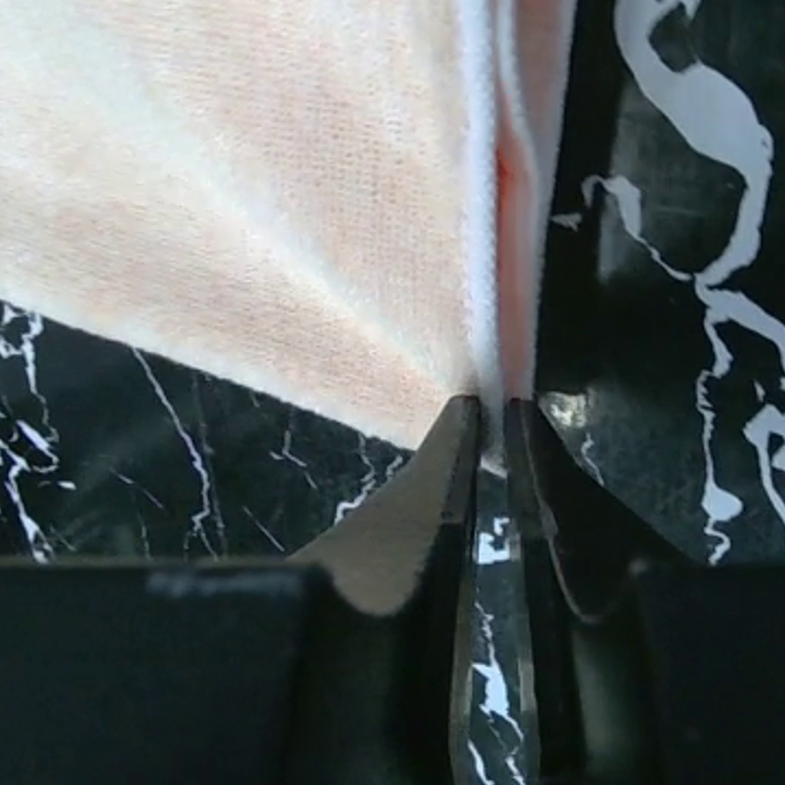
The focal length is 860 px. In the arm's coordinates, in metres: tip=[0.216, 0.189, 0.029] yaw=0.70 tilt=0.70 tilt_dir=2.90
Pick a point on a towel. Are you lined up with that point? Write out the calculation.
Towel: pixel (180, 64)
Spot straight below the gripper: (494, 418)
Gap right in the image ≈ -0.070 m
Gap up in the image ≈ 0.059 m
Image right, in the arm's axes = (cos(yaw), sin(yaw)) = (cos(0.70), sin(0.70)) = (0.765, 0.644)
Image up, in the arm's axes = (-sin(yaw), cos(yaw)) = (-0.644, 0.765)
Move = gap right × image right + gap up × image up = -0.070 × (0.765, 0.644) + 0.059 × (-0.644, 0.765) = (-0.092, 0.000) m
Goal = tip + move = (0.216, 0.189) + (-0.092, 0.000) = (0.124, 0.189) m
Distance to move = √((-0.092)² + 0.000²) = 0.092 m
Lined up (within 0.02 m)? 0.092 ≥ 0.02, so no
